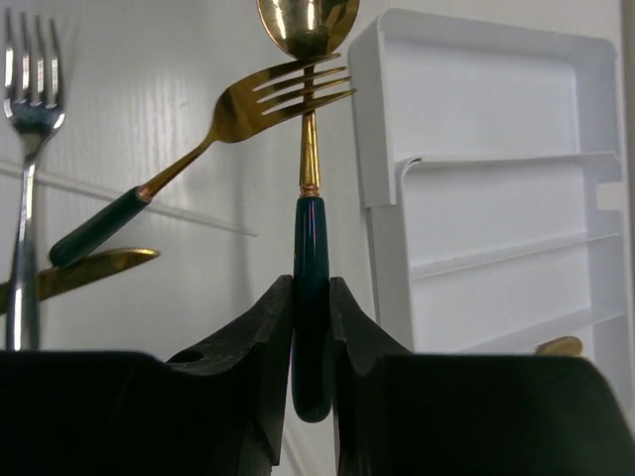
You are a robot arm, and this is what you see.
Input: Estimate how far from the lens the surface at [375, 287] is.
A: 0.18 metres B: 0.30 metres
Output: B: 0.30 metres
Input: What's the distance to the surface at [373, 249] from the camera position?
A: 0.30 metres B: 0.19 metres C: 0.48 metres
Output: A: 0.30 metres
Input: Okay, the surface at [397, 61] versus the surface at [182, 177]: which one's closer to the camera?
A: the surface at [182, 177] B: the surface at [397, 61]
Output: A: the surface at [182, 177]
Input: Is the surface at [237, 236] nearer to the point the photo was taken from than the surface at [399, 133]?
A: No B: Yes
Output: B: Yes
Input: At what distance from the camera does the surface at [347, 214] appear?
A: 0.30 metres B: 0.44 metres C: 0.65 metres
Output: A: 0.30 metres
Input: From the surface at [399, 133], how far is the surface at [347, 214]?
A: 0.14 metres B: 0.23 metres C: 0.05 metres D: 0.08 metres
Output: D: 0.08 metres
